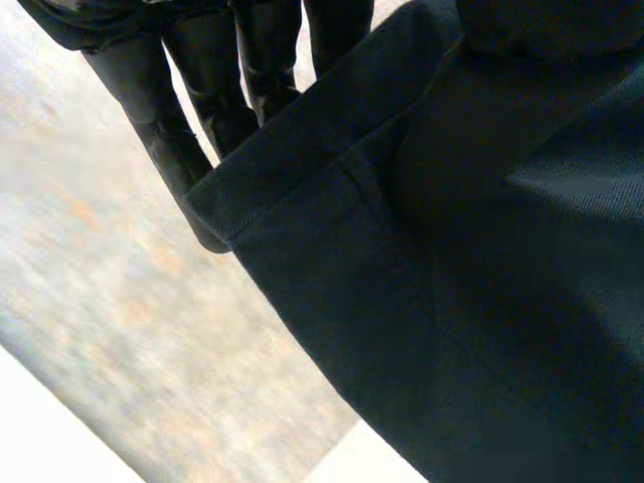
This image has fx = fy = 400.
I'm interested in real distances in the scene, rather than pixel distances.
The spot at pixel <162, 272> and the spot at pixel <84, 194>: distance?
176 mm.
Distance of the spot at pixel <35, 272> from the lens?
616 mm.
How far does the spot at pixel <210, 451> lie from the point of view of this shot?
654 mm.
